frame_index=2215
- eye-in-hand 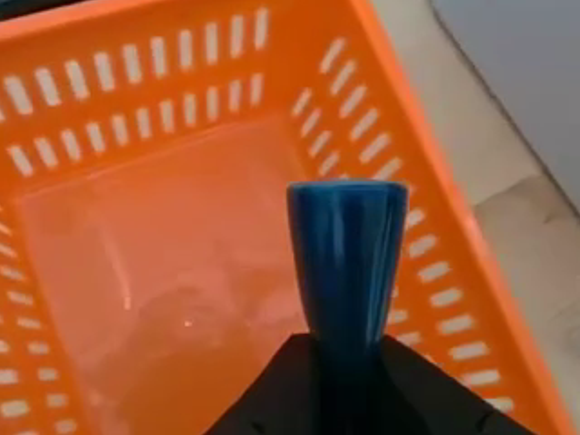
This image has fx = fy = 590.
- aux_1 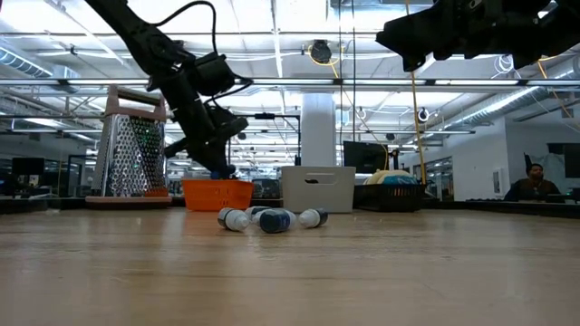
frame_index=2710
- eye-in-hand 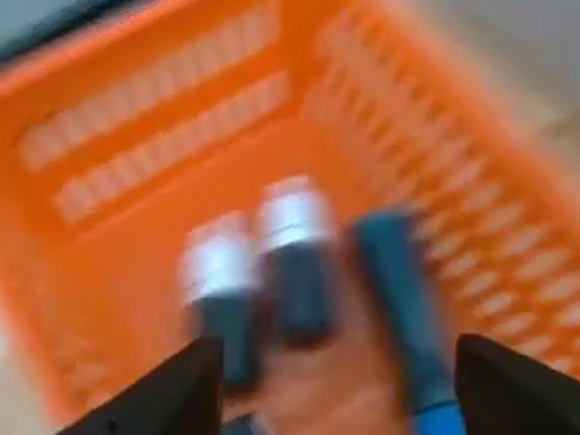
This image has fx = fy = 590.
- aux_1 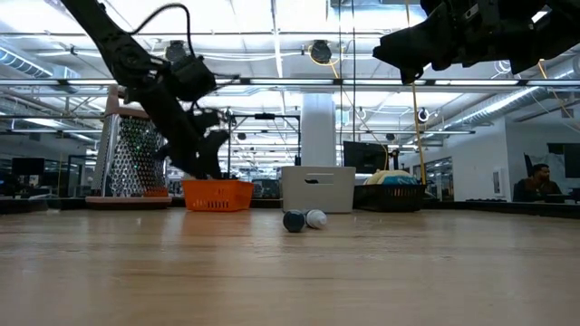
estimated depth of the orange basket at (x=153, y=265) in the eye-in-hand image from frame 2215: 17 cm.
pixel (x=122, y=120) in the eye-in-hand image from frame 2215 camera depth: 16 cm.
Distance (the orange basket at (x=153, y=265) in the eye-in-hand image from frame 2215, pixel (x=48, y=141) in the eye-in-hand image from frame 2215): 4 cm.
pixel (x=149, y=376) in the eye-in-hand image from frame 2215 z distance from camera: 16 cm.
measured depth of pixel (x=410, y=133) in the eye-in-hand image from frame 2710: 16 cm.
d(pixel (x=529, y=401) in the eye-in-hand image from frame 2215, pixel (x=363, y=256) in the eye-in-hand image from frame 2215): 7 cm.
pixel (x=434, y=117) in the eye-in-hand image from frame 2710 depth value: 15 cm.
